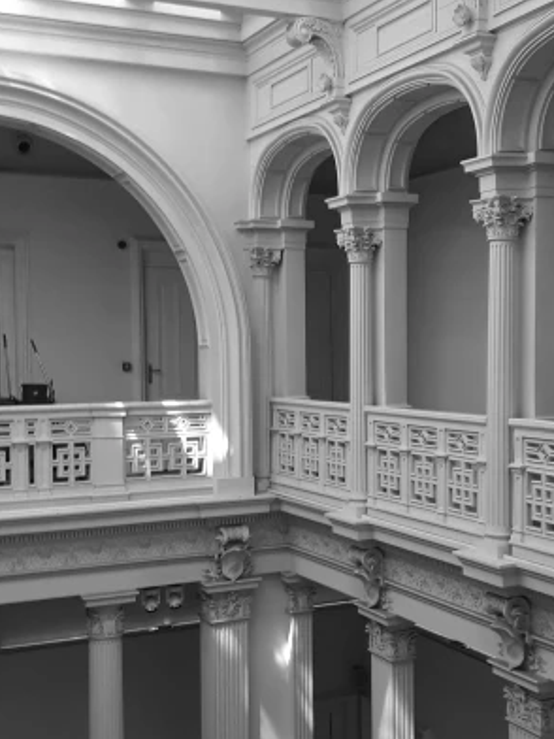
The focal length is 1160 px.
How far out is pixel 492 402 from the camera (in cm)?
786

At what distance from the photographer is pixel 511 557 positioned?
7.51 metres

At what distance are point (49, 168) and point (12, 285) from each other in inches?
54.0

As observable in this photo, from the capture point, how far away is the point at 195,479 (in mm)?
10959

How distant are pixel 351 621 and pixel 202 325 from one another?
547 centimetres

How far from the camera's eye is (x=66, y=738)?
13096 millimetres

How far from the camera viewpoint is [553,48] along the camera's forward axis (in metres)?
7.36

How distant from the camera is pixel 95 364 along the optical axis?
1334cm

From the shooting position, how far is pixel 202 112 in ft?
36.6

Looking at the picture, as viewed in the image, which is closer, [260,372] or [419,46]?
[419,46]

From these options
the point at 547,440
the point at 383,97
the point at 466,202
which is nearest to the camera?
the point at 547,440

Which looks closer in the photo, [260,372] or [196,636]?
[260,372]

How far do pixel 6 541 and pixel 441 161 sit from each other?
630 centimetres

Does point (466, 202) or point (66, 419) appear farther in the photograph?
point (466, 202)

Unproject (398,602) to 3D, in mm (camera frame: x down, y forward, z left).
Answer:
(1883, 9296, -983)

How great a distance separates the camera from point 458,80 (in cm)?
810

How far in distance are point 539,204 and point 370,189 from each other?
2185mm

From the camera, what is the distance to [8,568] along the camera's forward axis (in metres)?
10.2

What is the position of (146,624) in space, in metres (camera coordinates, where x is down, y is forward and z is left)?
(2.78, 12.60, 1.43)

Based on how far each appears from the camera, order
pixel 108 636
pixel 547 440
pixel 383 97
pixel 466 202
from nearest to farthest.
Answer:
pixel 547 440 → pixel 383 97 → pixel 108 636 → pixel 466 202

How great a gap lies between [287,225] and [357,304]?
177 cm

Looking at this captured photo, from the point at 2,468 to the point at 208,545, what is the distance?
212cm

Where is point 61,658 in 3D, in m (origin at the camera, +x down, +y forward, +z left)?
(3.25, 13.01, 2.42)
